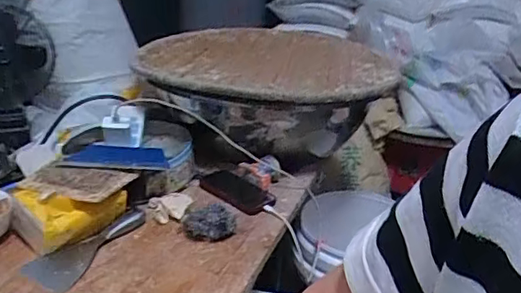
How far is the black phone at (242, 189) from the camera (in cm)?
100.6
